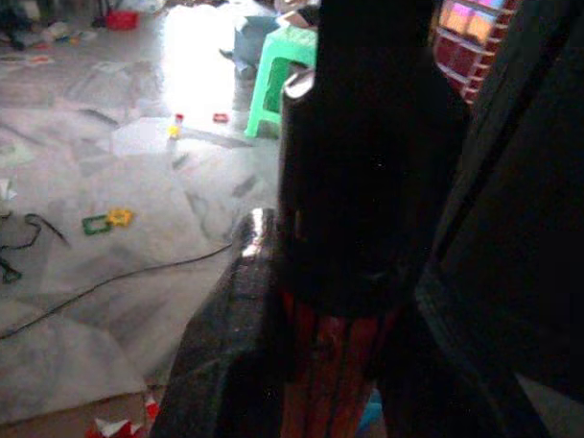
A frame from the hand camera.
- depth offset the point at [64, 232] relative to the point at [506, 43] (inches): 21.7
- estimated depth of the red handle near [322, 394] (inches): 3.1
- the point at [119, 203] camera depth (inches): 48.7
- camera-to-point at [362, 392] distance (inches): 3.2
